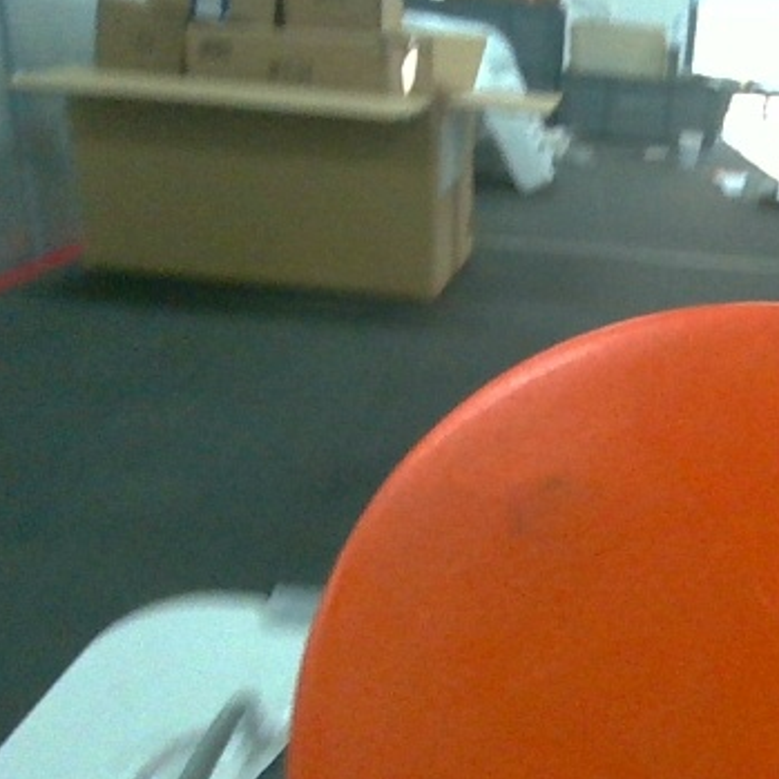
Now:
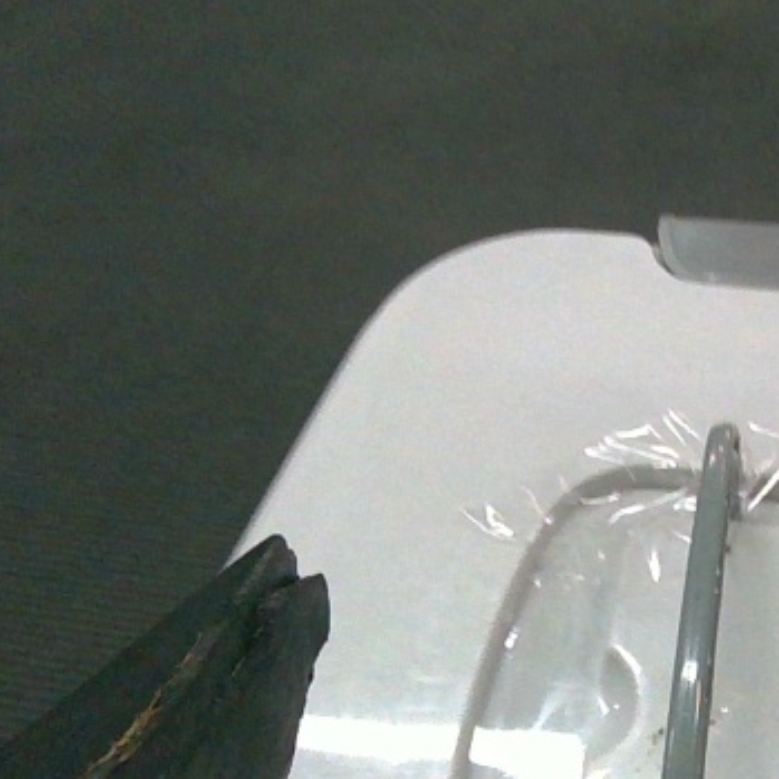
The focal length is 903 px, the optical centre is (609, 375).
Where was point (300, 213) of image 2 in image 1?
[48, 587]
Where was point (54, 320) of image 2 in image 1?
out of view
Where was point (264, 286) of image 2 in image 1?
[13, 636]
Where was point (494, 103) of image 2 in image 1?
[202, 511]
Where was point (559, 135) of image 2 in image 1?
[240, 533]
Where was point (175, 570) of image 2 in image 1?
out of view
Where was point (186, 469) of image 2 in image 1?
out of view
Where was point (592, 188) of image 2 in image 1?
[251, 570]
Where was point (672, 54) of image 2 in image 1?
[333, 478]
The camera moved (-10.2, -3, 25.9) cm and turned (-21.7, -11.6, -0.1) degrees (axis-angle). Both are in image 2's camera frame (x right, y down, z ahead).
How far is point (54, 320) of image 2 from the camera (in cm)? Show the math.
In image 1: out of view, so can't triangulate
Depth ≈ 31.1 cm
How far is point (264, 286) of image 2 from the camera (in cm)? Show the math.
In image 1: (13, 636)
Lens distortion: small
With the camera's turn undone = (13, 636) rotated by (21.7, 11.6, 0.1) degrees = (262, 277)
Parallax in y = 277 - 286 = -9 px, too small to triangulate
Depth ≈ 32.0 cm
